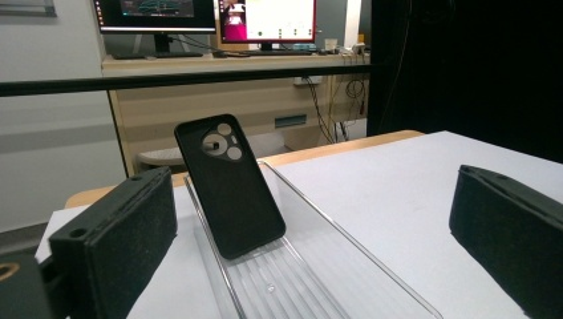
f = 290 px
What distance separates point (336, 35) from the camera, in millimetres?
The camera is 2874 mm from point (336, 35).
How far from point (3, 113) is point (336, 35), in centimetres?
Just about 262.6 cm.
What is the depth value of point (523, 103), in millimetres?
That's 1105 mm.
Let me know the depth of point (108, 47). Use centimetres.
The camera is 181.7 cm from point (108, 47).
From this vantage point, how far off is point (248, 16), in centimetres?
That's 176.0 cm.
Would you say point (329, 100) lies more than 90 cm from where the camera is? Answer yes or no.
Yes
